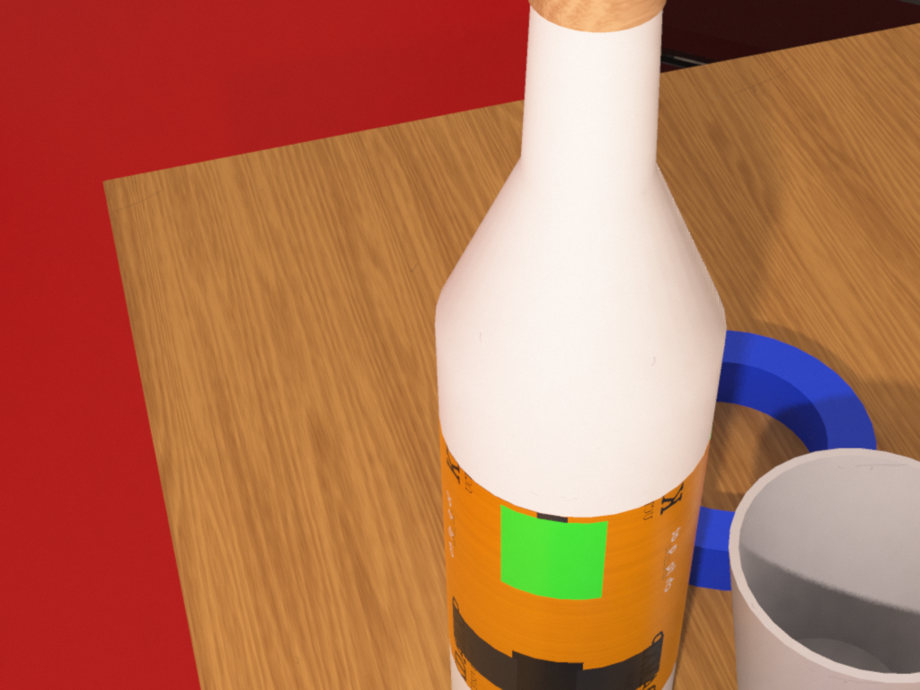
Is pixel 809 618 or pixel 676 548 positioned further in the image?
pixel 809 618

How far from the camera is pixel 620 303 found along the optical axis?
354mm

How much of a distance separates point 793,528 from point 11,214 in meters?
1.473

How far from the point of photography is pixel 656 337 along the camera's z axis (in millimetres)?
361

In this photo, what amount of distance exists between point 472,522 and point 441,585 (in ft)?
0.489

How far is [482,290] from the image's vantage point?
0.367m

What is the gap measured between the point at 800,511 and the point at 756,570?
0.079 feet

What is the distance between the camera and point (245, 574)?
1.847 feet

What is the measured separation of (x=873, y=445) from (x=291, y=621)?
229 mm

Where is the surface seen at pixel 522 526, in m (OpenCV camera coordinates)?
(0.017, 0.049, 0.399)

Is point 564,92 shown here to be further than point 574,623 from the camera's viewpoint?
No

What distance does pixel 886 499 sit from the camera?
1.605ft

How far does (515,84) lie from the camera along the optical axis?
77.20 inches

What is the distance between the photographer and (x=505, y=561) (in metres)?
0.414

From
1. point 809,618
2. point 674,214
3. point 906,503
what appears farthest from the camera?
point 809,618

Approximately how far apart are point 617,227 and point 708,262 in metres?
0.340

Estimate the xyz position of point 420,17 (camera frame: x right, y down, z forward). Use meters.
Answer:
(-0.054, -0.454, 2.075)

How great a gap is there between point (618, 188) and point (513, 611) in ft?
0.473

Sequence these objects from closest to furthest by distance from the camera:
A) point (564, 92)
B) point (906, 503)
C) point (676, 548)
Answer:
point (564, 92)
point (676, 548)
point (906, 503)

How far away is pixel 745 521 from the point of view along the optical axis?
46.8 centimetres

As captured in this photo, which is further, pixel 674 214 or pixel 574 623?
pixel 574 623

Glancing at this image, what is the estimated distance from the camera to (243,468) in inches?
23.59

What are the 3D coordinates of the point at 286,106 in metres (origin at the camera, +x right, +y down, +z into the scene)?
(-0.225, -0.309, 1.938)
